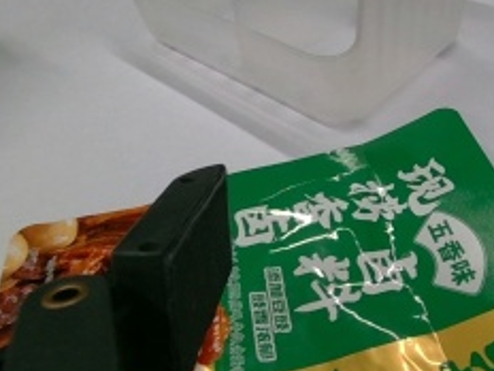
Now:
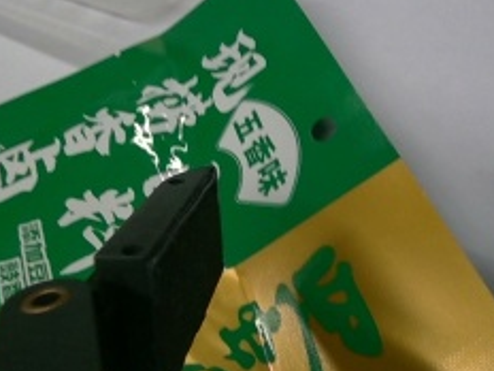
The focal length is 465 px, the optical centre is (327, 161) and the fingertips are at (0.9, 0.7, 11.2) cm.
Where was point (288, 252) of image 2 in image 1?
[480, 330]
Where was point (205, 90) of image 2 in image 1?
[401, 196]
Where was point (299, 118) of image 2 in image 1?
[483, 233]
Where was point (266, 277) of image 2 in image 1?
[461, 345]
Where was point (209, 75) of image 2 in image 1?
[405, 185]
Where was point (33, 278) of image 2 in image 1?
[275, 309]
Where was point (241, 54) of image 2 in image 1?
[433, 175]
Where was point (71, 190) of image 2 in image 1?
[302, 250]
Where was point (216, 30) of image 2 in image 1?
[409, 153]
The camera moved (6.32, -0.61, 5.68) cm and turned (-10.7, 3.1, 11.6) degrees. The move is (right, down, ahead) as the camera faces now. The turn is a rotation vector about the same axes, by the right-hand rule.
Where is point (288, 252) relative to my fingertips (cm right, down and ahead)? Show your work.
In image 1: (480, 330)
Lens distortion: small
Corrected for the turn = (480, 330) rotated by (10.7, -3.1, -11.6) degrees = (467, 206)
Disparity in x = 467 - 288 = 179 px
Pixels from centre = 467 - 327 = 140 px
Depth = (focal length * move right - pixels from centre * move ahead) / disparity = (465 * 6.32 - 140 * 5.68) / 179 = (2938.8 - 795.2) / 179 = 2143.6 / 179 = 12.0 cm
Right of the camera = (x - centre x) * depth / focal length = (288 - 327) * 12.0 / 465 = -1.0 cm
Down from the camera = (y - centre y) * depth / focal length = (252 - 161) * 12.0 / 465 = 2.3 cm
Offset = (right, down, depth) - fingertips = (-1.0, 2.3, 12.0) - (0.9, 0.7, 11.2) = (-1.9, 1.6, 0.8) cm
Between the fingers? no
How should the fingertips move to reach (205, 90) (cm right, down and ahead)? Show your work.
In image 1: (401, 196)
Lens distortion: small
Corrected for the turn = (401, 196) rotated by (10.7, -3.1, -11.6) degrees = (373, 96)
Disparity in x = 373 - 205 = 168 px
Pixels from centre = 373 - 327 = 46 px
Depth = (focal length * move right - pixels from centre * move ahead) / disparity = (465 * 6.32 - 46 * 5.68) / 168 = (2938.8 - 261.28) / 168 = 2677.52 / 168 = 15.9 cm
Right of the camera = (x - centre x) * depth / focal length = (205 - 327) * 15.9 / 465 = -4.2 cm
Down from the camera = (y - centre y) * depth / focal length = (90 - 161) * 15.9 / 465 = -2.4 cm
Offset = (right, down, depth) - fingertips = (-4.2, -2.4, 15.9) - (0.9, 0.7, 11.2) = (-5.1, -3.1, 4.7) cm
Between the fingers? no
